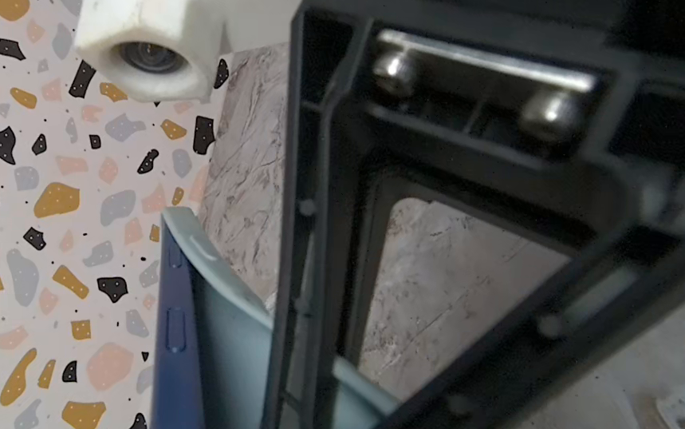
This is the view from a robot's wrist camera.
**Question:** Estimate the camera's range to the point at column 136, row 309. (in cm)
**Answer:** Close to 66.4 centimeters.

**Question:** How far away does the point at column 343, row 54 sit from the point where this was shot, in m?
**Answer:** It's roughly 0.094 meters from the lens.

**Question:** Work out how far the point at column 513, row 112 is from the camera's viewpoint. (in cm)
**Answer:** About 8.5 centimeters from the camera.

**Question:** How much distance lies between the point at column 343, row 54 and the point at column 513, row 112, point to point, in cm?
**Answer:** About 2.7 centimeters.

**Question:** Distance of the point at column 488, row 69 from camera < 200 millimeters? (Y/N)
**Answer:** Y

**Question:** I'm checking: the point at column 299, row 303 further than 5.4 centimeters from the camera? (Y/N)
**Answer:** Y

